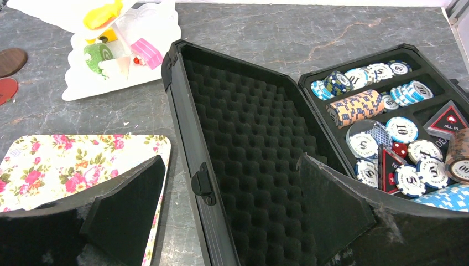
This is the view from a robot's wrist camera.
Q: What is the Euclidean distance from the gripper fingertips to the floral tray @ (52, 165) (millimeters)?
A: 406
